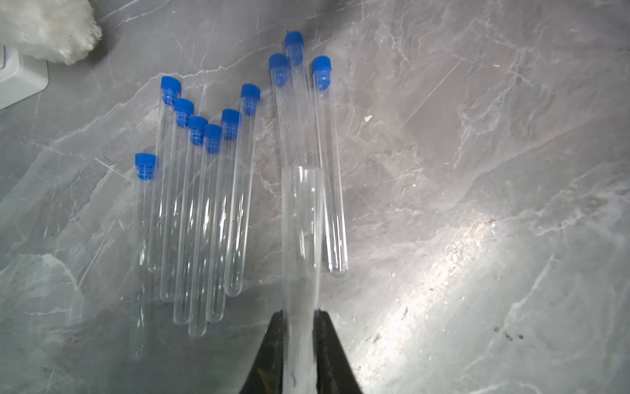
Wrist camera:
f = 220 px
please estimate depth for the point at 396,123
Roughly 17.1 centimetres
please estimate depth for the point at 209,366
Roughly 17.2 centimetres
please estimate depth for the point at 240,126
Roughly 19.1 centimetres
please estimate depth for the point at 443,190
Roughly 16.0 centimetres
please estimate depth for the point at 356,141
Roughly 17.5 centimetres
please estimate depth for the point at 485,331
Roughly 14.7 centimetres
